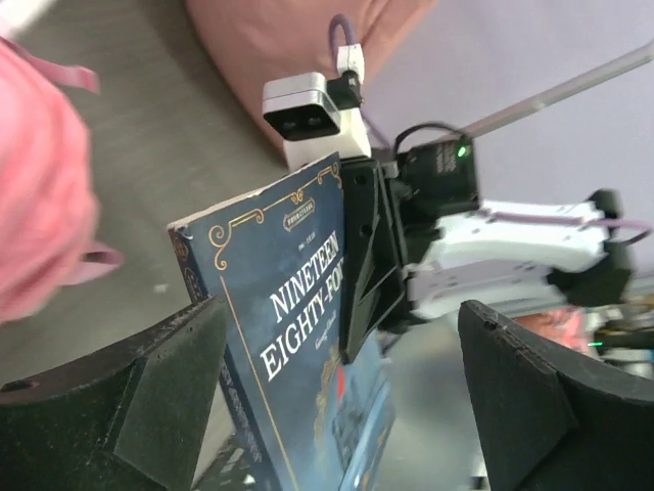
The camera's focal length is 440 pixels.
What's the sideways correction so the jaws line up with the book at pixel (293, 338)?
left by 0.9 inches
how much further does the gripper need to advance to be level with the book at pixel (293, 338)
roughly 0.9 inches
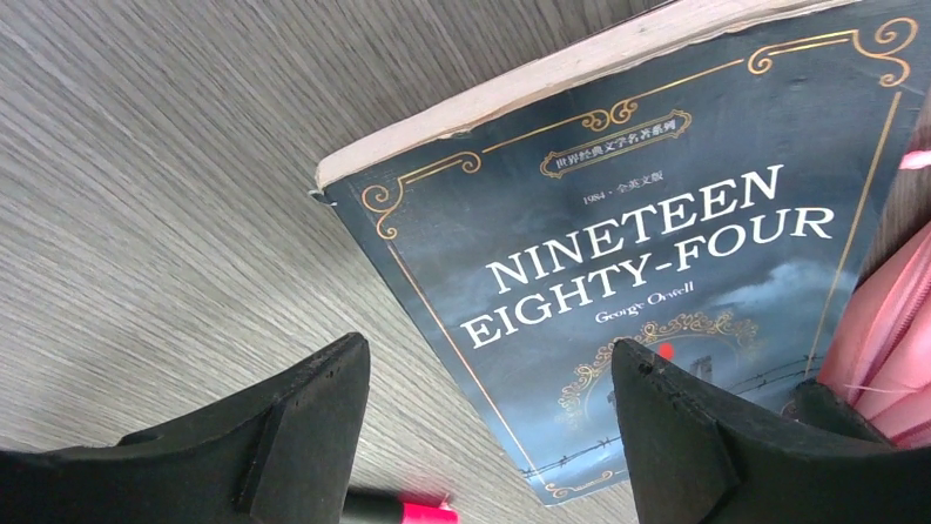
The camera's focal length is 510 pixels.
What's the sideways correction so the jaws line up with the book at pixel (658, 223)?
right by 2.0 inches
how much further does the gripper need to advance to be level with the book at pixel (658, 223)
roughly 1.1 inches
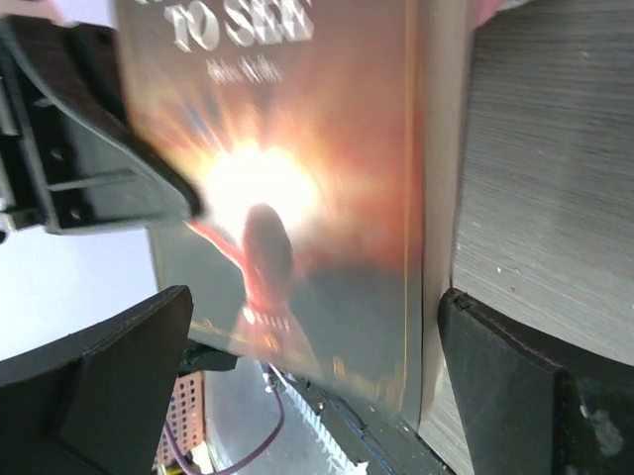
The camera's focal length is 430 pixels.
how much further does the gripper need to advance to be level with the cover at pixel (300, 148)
roughly 1.5 inches
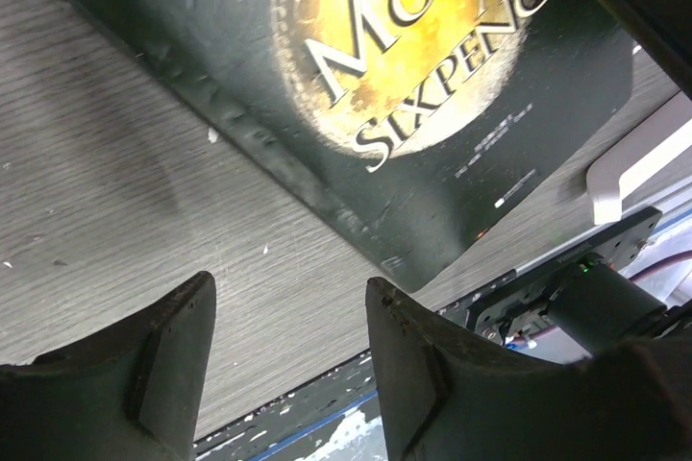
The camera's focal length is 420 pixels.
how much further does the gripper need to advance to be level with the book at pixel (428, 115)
roughly 2.0 inches
